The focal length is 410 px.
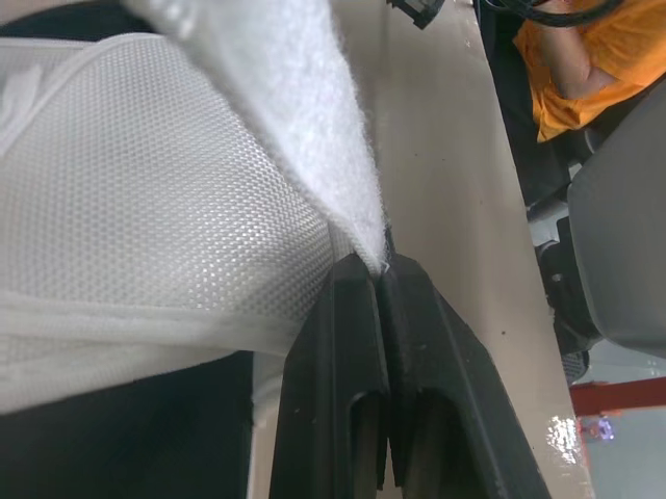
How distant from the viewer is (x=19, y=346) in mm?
77

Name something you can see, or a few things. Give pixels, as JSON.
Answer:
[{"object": "fuzzy white strap", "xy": [301, 115]}]

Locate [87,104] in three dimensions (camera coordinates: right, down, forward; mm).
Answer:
(-65, -38, 106)

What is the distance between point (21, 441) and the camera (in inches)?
3.37

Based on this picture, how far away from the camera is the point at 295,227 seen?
100 millimetres

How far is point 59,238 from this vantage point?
0.269 feet

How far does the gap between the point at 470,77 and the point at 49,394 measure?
11.93 inches

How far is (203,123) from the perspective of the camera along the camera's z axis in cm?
11.2

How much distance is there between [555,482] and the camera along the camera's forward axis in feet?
0.612

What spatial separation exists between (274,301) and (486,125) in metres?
0.243

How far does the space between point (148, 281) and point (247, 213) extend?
0.027m

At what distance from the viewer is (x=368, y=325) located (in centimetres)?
6.5

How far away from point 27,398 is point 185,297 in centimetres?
3.8

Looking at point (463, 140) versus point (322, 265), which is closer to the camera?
point (322, 265)

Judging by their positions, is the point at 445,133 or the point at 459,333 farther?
the point at 445,133

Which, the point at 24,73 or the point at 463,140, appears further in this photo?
the point at 463,140

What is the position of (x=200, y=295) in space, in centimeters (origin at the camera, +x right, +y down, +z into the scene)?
(-2.7, 0.9, 8.1)

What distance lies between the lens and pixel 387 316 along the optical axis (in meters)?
0.068
